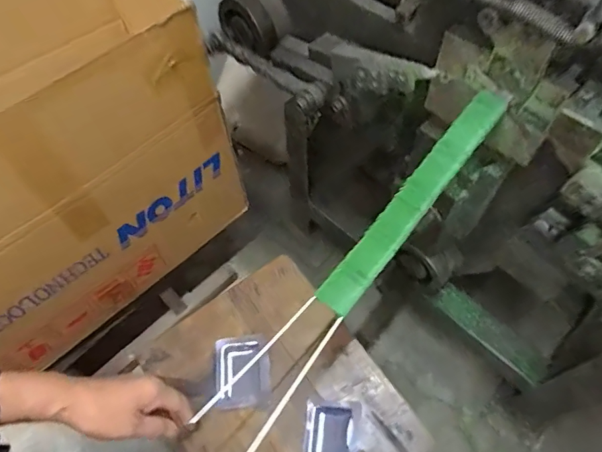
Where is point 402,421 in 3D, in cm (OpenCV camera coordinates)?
(12.7, 24.3, 53.7)

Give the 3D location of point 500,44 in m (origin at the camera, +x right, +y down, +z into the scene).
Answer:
(0.198, -0.181, 0.426)

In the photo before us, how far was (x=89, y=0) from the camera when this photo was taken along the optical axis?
876mm

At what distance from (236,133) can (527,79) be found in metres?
0.82

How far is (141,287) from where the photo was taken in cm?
82.1

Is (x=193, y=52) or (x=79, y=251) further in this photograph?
(x=79, y=251)

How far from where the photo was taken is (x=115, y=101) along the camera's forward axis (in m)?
0.54

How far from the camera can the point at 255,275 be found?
62.5cm

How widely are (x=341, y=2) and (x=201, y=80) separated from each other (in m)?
0.26

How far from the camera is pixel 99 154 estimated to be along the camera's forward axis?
0.57 metres

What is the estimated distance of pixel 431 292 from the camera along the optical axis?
852 mm

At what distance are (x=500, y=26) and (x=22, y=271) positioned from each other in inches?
25.87

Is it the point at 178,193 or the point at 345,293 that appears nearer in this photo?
the point at 345,293

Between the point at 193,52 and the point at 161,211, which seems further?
the point at 161,211

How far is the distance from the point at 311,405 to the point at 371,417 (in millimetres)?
84

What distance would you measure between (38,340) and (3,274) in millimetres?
192

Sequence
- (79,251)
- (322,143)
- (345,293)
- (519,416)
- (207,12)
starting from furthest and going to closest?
(207,12) → (322,143) → (519,416) → (79,251) → (345,293)

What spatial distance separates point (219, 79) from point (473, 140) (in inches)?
32.08

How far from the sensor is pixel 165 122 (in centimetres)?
61.9

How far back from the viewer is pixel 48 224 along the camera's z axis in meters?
0.57

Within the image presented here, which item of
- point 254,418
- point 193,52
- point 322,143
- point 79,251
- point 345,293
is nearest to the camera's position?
point 345,293

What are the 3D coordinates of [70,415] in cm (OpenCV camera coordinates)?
(-20.8, 17.0, 38.9)

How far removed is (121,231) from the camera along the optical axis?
68.7cm
